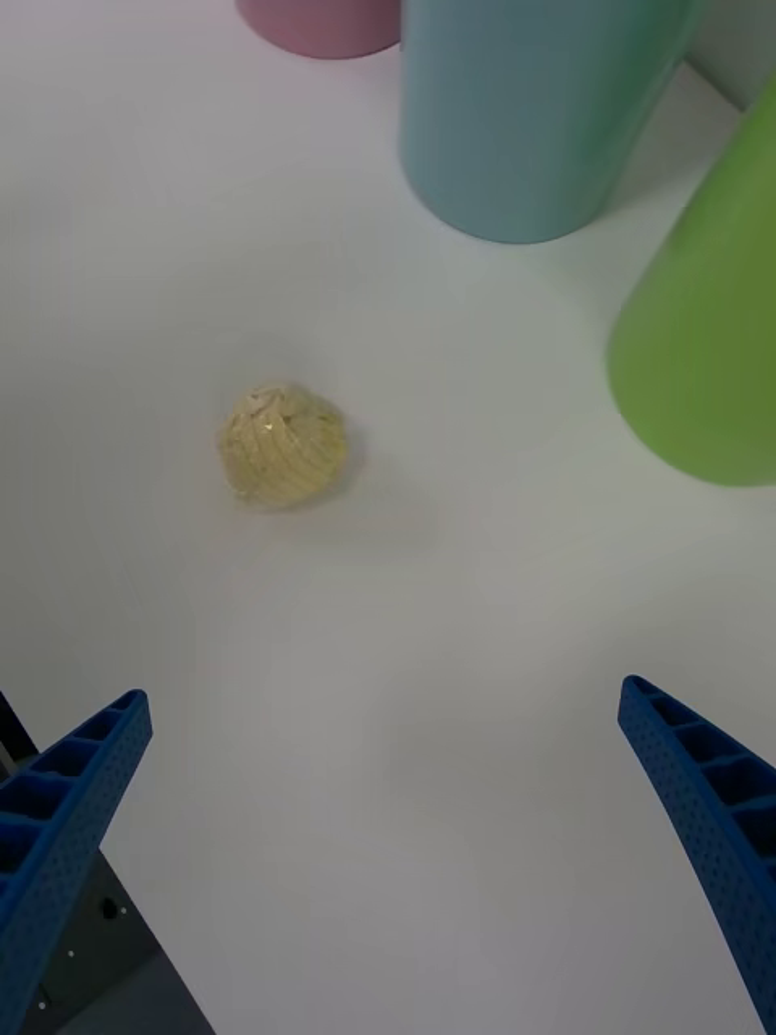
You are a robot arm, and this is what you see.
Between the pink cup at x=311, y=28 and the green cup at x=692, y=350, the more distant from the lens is the pink cup.
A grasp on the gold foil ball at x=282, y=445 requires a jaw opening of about 0.061 m.
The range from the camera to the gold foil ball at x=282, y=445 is 0.313 m.
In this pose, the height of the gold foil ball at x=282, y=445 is 0.057 m.
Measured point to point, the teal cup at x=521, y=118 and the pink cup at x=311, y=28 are 0.192 m apart.
